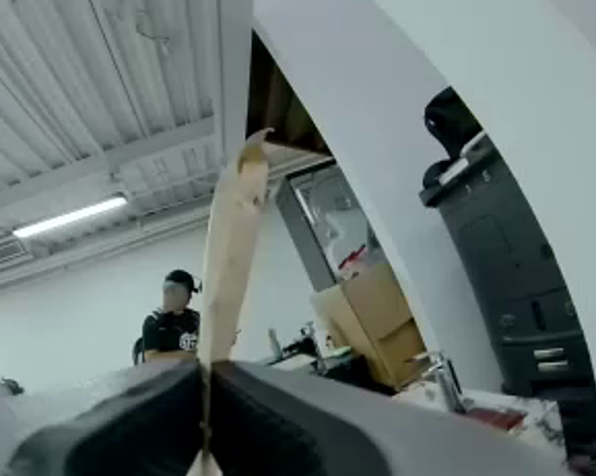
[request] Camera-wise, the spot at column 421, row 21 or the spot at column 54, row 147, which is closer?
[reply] The spot at column 421, row 21
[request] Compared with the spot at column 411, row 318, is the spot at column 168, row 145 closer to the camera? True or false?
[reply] False
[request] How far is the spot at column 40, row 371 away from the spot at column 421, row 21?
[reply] 4.55 meters
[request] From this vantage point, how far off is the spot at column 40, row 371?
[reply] 2.86 meters
